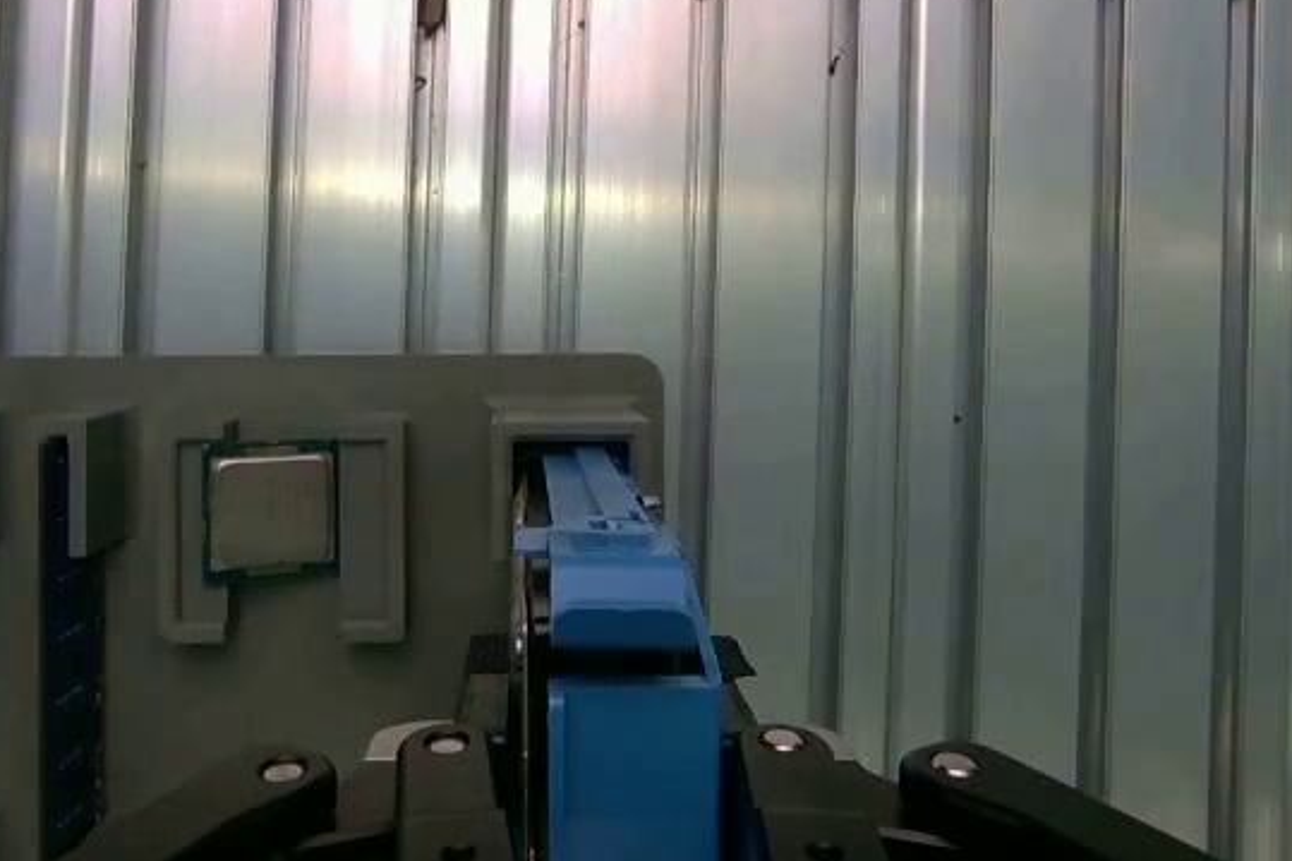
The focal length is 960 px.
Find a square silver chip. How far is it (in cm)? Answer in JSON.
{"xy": [272, 500], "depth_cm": 25.3}
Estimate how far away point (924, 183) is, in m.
0.278
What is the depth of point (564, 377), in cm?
26.5
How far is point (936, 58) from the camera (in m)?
0.279
